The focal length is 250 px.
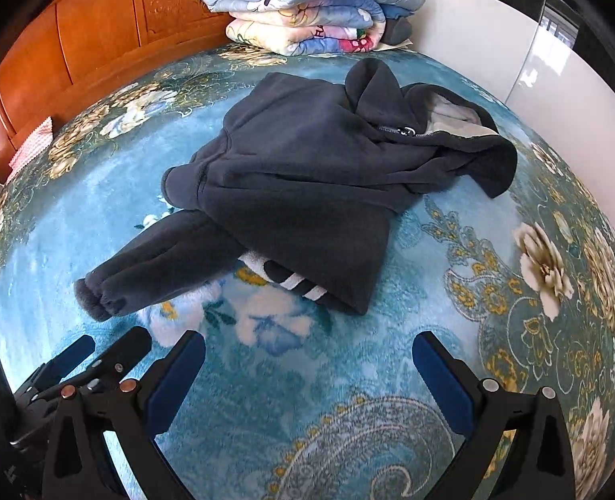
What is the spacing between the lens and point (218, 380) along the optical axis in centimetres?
16.5

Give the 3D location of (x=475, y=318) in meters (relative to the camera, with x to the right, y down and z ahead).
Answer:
(0.170, 0.067, 0.199)

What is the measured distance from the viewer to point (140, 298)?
0.167m

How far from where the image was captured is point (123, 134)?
348 millimetres

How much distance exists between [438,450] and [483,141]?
1.125 feet

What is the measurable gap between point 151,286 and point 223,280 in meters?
0.066

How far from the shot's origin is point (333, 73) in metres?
0.495

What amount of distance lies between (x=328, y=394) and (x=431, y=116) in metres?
0.353

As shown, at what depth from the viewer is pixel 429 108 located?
0.889 ft

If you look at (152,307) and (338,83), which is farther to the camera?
(338,83)

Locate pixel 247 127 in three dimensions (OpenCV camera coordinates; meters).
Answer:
(-0.072, -0.150, 0.266)

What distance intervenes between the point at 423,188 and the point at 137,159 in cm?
41.6

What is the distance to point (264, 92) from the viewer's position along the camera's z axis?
31.0cm

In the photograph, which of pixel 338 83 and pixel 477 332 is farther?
pixel 338 83

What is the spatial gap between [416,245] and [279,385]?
7.47 inches

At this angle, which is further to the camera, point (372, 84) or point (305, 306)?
point (372, 84)

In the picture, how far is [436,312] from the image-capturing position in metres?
0.203

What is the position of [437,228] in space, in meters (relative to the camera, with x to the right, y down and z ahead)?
(0.150, -0.026, 0.255)

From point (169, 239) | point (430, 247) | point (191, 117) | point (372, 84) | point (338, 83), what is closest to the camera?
point (169, 239)

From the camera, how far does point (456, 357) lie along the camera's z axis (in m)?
0.179

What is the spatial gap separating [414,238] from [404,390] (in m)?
0.154

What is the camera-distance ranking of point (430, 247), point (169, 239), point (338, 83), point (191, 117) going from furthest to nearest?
point (338, 83)
point (191, 117)
point (430, 247)
point (169, 239)

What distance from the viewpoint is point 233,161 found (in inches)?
7.80
